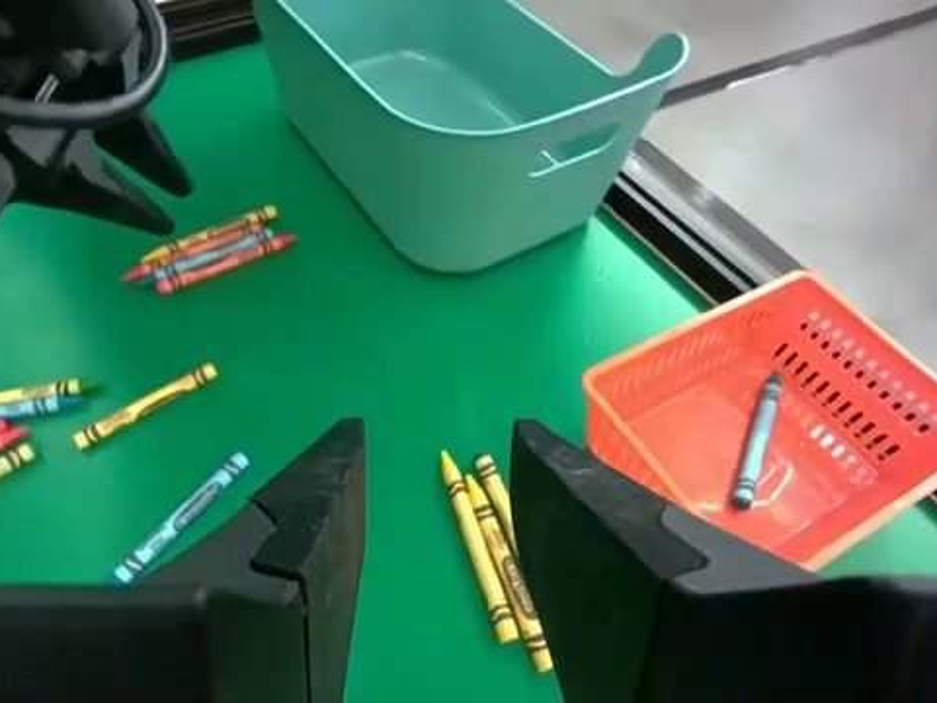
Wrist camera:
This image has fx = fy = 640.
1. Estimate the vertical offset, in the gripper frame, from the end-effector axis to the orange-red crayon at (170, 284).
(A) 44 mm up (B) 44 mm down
(B)
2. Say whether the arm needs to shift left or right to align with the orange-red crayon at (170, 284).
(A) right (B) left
(B)
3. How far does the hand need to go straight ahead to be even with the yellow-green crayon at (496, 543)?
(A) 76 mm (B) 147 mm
(B)
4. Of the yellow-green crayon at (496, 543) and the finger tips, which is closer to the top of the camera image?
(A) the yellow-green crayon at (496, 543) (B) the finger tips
(B)
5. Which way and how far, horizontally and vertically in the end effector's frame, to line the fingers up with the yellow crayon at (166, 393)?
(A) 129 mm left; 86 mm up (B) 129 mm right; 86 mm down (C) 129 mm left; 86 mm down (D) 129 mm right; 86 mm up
(C)
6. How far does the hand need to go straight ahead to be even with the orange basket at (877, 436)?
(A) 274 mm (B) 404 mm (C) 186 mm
(C)
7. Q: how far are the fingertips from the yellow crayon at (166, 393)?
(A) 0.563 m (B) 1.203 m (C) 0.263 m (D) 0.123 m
(C)
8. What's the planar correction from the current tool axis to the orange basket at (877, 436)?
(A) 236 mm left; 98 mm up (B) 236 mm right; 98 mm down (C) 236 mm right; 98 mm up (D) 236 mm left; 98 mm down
(B)
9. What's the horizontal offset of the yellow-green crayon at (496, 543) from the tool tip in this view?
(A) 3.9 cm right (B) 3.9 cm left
(A)
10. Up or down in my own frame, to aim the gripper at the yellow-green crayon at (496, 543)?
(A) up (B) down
(B)
